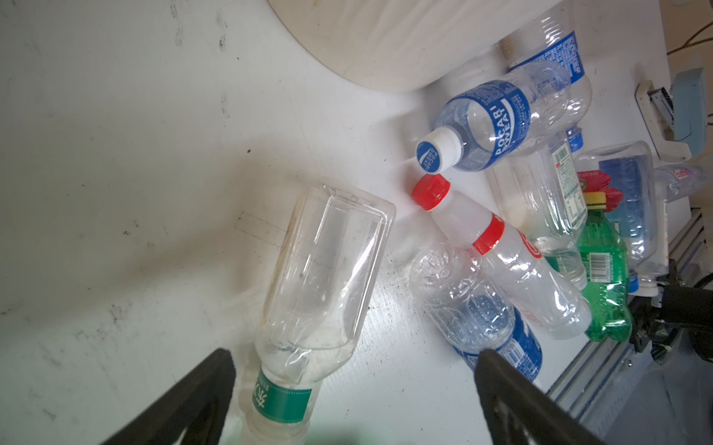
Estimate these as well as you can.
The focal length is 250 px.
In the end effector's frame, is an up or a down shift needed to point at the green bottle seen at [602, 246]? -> down
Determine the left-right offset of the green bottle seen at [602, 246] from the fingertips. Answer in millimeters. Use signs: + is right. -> 276
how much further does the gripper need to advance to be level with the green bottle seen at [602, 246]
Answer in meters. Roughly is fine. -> 0.17
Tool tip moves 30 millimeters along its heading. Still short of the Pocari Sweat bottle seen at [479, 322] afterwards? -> Yes
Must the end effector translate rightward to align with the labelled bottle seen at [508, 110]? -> Yes
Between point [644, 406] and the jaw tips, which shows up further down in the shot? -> Point [644, 406]
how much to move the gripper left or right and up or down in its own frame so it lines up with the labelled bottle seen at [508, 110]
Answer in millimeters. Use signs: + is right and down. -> [117, -74]
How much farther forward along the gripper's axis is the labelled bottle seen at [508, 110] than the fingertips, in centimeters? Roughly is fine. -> 14
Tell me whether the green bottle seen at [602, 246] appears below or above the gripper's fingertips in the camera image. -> Above
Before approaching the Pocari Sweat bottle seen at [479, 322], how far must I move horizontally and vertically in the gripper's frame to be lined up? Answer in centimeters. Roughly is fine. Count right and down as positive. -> [9, 6]
